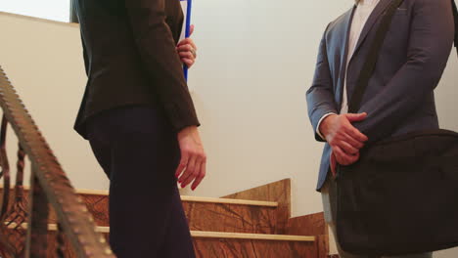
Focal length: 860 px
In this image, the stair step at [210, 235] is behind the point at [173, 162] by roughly 1.2 meters.
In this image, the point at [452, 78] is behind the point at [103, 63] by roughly 0.9 meters.
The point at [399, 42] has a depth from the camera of 2.3 meters.
